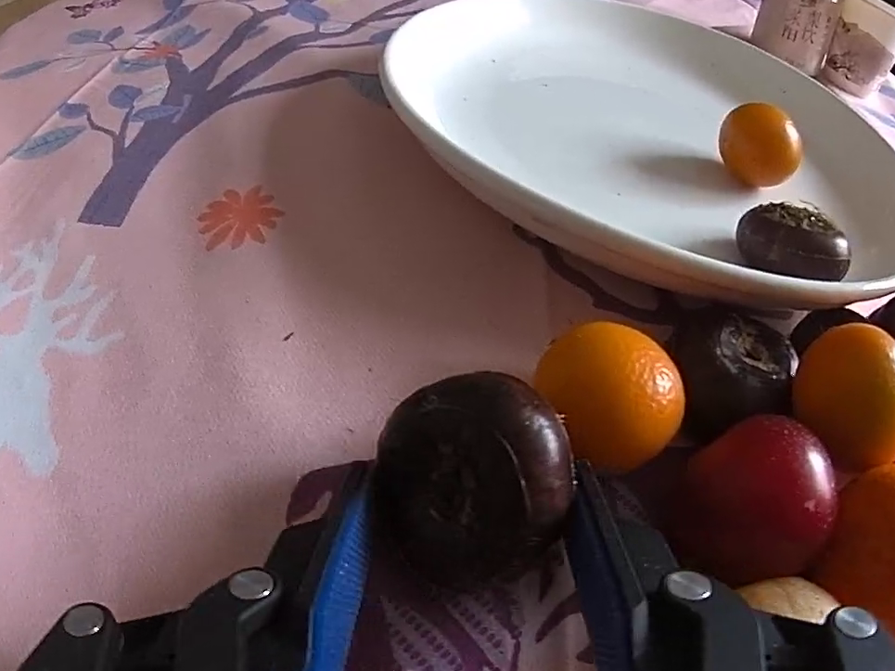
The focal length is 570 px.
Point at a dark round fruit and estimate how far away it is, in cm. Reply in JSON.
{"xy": [472, 474], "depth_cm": 10.3}
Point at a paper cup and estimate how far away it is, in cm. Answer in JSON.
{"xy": [874, 34], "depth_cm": 31.3}
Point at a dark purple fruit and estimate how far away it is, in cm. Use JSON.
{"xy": [786, 236], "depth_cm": 16.0}
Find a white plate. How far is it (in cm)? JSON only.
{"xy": [580, 114], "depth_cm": 24.8}
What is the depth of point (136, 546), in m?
0.113
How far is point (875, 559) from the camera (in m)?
0.093
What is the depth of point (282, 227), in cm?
18.6
